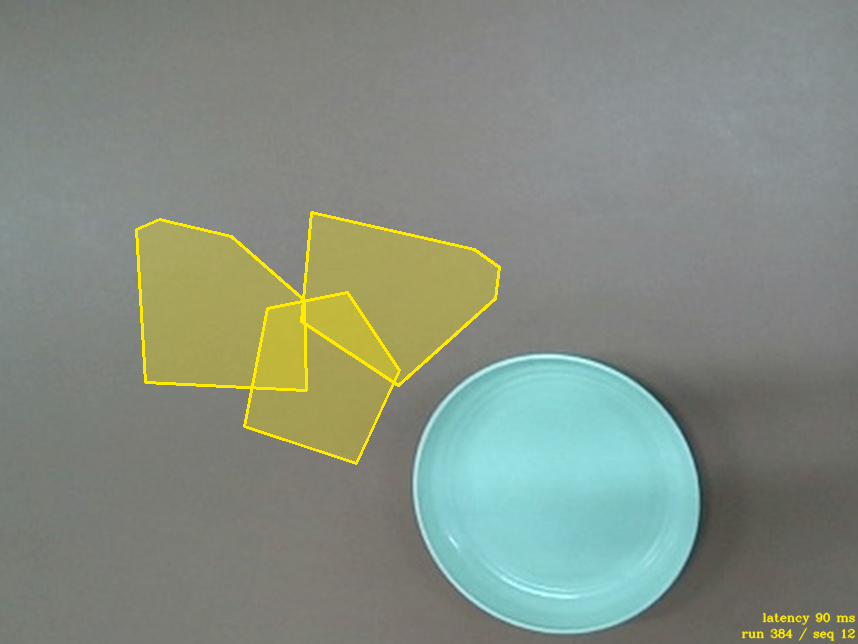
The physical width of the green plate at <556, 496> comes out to 7.9 in.
